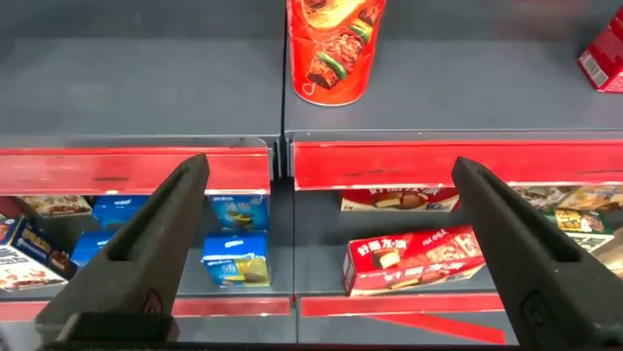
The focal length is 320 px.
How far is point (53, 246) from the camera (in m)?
0.535
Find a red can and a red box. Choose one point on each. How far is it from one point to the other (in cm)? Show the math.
Red can: pixel (332, 24), depth ≈ 21.2 cm
Red box: pixel (392, 262), depth ≈ 49.7 cm
Difference across the image ≈ 26.3 cm
Depth difference = 49.7 - 21.2 = 28.5 cm
Total distance = √(difference across the image² + depth difference²) = √(26.3² + 28.5²) = 38.8 cm
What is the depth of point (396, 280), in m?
0.529
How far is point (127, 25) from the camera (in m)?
0.342
